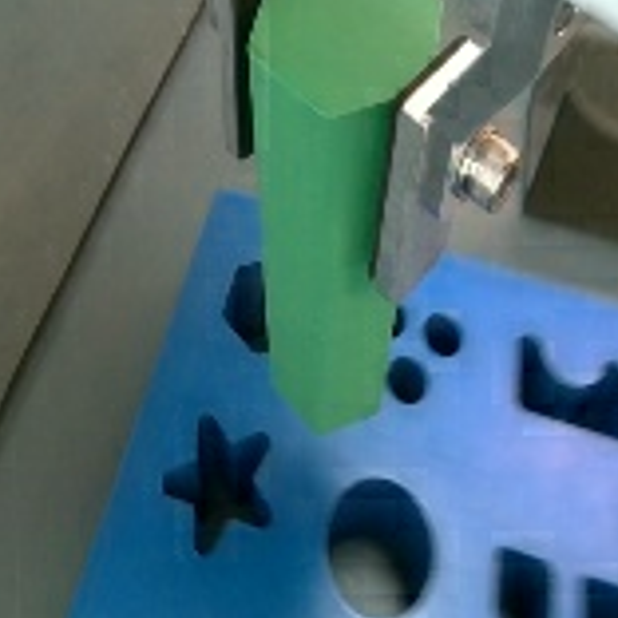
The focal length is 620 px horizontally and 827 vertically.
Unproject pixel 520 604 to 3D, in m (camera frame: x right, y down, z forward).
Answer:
(0.088, 0.092, 0.260)

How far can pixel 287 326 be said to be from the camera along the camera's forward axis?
17.9 cm

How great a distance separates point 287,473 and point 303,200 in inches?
5.23

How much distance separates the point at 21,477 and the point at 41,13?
0.198m

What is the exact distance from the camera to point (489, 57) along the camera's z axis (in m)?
0.111

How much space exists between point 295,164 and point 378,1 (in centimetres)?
3.2

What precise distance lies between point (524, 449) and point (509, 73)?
0.180 metres

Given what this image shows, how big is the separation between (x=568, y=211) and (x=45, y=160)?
0.308 m

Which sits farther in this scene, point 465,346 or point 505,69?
point 465,346

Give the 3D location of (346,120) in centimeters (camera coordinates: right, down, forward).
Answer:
(0.7, -2.7, 12.0)

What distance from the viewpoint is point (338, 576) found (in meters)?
0.281

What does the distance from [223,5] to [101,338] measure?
227 millimetres

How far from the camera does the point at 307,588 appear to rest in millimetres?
233

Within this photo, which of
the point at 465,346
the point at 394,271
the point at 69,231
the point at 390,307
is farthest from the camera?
the point at 69,231

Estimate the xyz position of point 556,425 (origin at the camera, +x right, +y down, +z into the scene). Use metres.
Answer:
(0.106, 0.038, 0.270)

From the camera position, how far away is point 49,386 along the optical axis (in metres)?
0.319

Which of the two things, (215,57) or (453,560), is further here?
(215,57)

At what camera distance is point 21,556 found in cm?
27.9

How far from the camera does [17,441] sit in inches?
11.99

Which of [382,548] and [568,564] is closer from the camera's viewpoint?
[568,564]

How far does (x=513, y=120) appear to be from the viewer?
1.415ft

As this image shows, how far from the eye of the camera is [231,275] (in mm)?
297

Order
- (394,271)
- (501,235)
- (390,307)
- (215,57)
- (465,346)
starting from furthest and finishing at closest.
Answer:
1. (215,57)
2. (501,235)
3. (465,346)
4. (390,307)
5. (394,271)
